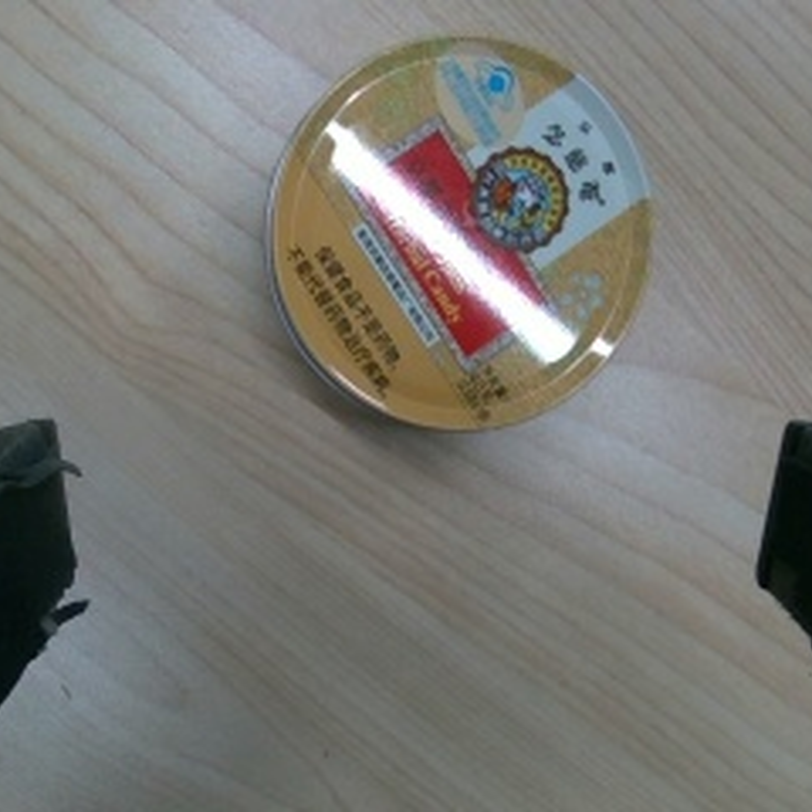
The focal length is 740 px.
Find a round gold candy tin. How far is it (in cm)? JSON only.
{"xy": [458, 241], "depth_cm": 12.9}
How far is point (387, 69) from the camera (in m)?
0.12
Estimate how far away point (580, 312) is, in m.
0.13
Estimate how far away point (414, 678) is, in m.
0.16
